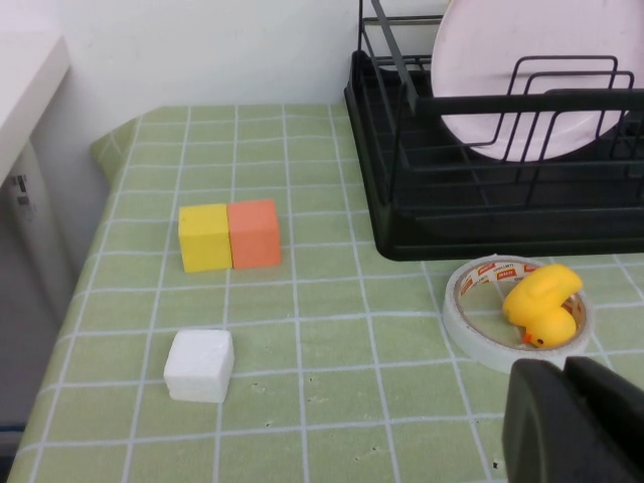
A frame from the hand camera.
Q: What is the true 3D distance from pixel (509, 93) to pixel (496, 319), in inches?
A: 8.5 inches
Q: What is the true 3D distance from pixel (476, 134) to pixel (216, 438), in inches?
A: 13.7 inches
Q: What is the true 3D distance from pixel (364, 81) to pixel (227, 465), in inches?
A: 17.6 inches
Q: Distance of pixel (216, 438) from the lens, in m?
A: 0.349 metres
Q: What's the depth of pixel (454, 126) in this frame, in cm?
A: 54.3 centimetres
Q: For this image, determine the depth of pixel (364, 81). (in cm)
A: 65.2 centimetres
